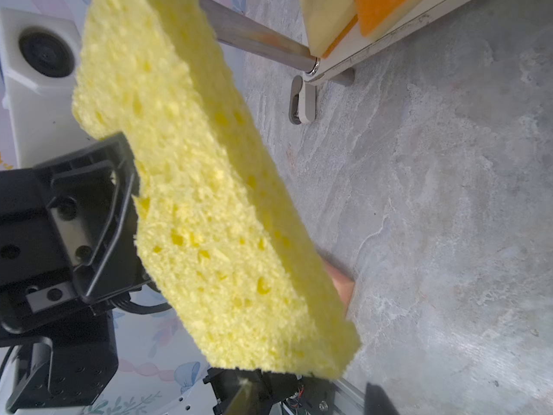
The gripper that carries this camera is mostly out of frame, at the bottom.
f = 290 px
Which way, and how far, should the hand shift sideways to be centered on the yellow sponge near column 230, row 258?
2.5 cm to the left.

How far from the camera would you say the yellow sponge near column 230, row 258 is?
The yellow sponge near column 230, row 258 sits about 9.4 cm away.

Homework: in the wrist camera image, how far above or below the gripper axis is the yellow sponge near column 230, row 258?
Target offset 3.9 cm up.

